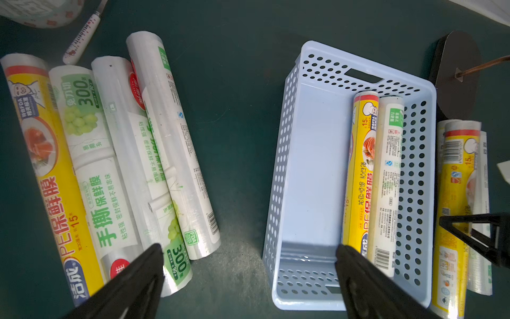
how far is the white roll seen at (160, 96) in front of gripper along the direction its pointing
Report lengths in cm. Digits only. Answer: 18.6
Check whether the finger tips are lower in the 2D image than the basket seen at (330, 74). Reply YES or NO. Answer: YES
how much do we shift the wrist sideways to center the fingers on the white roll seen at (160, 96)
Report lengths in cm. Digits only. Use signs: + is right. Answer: -12.5
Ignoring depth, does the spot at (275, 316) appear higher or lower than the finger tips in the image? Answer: lower
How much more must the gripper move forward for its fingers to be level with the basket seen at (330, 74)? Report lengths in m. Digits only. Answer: 0.269
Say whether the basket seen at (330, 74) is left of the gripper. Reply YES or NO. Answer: NO
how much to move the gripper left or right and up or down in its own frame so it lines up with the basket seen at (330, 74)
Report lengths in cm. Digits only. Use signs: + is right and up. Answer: [13.3, 6.7]
